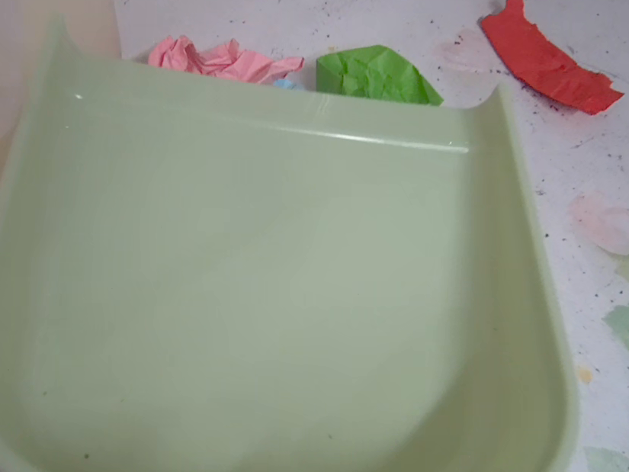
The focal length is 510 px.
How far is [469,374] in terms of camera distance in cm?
12.4

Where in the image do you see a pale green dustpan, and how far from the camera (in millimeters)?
(261, 285), 125 millimeters

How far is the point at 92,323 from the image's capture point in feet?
0.369

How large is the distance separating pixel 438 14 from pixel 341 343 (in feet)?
0.955

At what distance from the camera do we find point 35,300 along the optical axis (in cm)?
11.0

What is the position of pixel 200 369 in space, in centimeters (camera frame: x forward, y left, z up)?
(11.4, 2.6, -2.9)

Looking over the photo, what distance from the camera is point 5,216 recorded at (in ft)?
0.329

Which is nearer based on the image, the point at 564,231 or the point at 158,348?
the point at 158,348

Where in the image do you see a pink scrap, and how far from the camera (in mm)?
[213,57], 294 mm

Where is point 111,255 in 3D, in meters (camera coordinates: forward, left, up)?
(0.120, 0.048, -0.005)

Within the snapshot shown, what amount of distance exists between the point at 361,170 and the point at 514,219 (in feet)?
0.135

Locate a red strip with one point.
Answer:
(550, 57)

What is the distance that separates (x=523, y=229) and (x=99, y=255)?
0.103 metres

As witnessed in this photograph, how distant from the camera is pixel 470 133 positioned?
0.150 meters

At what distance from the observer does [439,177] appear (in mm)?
146

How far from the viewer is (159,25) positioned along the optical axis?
12.56 inches

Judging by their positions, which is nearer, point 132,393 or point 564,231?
point 132,393

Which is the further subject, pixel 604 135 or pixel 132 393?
pixel 604 135

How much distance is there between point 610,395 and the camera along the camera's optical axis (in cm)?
26.2

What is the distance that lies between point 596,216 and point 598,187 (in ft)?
0.063
